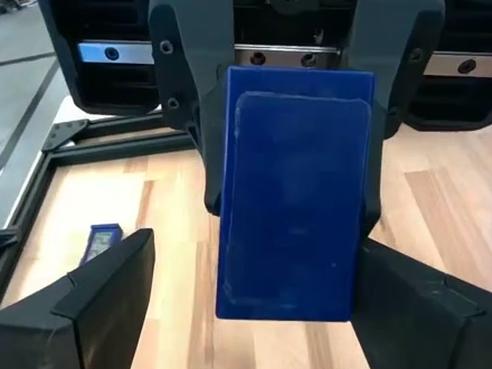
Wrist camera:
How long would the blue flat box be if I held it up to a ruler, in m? 0.059 meters
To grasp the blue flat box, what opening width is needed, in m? 0.032 meters
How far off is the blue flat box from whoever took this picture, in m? 0.082 meters
